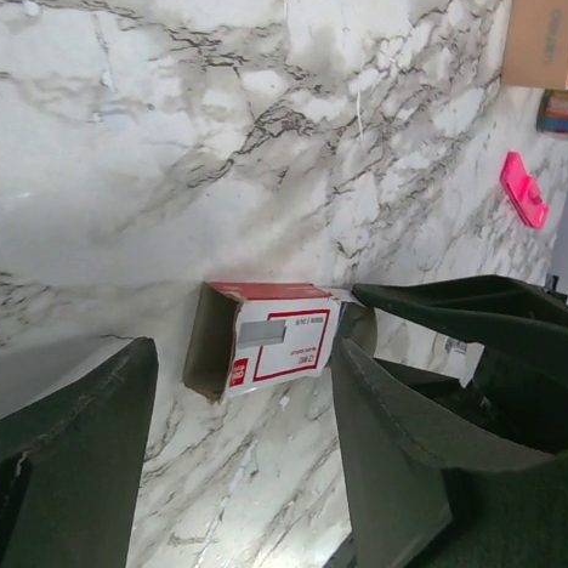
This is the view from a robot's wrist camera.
hmm, the pink highlighter at pixel [518, 182]... left of my hand or right?

Right

How far do the fingertips need to slide left or right to match up with the box at pixel [265, 325]?

Right: 6 millimeters

With 200 millimeters more along my pointing direction, would I still be short of the pink highlighter at pixel [518, 182]? (Y/N)

Y

